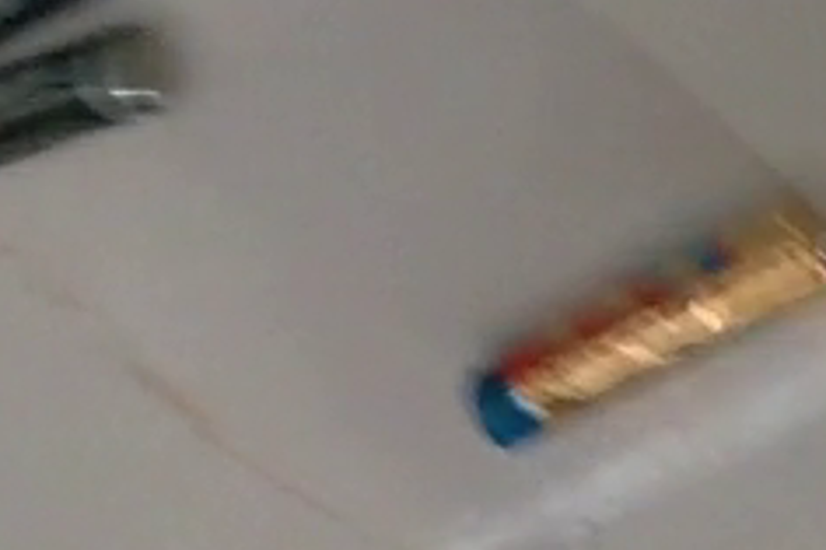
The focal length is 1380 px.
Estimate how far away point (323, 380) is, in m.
0.17
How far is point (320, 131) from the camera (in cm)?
15.1
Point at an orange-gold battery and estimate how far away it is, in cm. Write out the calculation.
Pixel: (768, 264)
Edge pixels: (635, 277), (675, 362)
Apparent size = √((675 - 635)² + (362 - 277)²) = 94 px
Physical size ≈ 1.0 cm
Depth = focal length × physical size / apparent size = 1380 × 1.0 / 94 = 14.7 cm
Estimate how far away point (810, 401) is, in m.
0.15
